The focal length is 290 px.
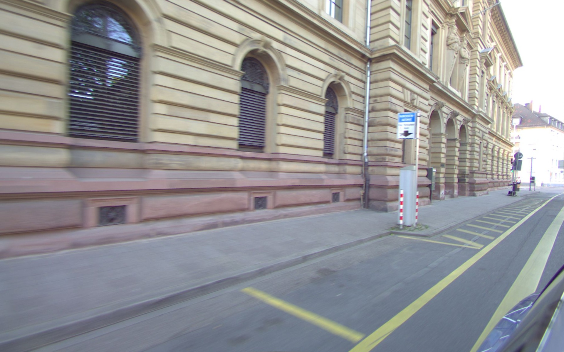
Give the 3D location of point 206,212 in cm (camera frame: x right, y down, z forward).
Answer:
(-155, 84, 634)

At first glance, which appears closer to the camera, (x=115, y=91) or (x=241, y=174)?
(x=115, y=91)

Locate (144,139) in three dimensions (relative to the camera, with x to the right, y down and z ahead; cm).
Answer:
(-268, -64, 586)

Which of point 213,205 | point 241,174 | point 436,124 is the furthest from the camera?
point 436,124

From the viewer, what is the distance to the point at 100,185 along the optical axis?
15.7 feet

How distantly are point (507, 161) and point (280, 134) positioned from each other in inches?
1543

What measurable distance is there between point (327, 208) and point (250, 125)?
3602 millimetres

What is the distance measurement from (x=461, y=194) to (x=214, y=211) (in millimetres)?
18813

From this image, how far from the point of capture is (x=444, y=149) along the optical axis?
16.0 metres

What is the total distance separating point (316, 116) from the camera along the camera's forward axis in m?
9.11

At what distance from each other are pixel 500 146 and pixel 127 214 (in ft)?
124

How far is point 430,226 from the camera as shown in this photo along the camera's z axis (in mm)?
8413

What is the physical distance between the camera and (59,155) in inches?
178

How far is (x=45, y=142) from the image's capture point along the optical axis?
441 cm

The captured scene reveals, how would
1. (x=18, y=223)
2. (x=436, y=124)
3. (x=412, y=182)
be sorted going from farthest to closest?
(x=436, y=124) > (x=412, y=182) > (x=18, y=223)

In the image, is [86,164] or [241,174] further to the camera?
[241,174]

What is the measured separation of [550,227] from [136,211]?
11060 millimetres

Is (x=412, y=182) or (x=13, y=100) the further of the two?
(x=412, y=182)

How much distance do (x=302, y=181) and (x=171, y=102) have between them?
4.14 meters

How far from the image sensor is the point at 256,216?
7.22 metres

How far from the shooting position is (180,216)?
5949mm

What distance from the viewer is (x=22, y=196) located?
4234mm

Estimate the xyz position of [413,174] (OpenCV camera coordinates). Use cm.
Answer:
(561, 9, 1214)
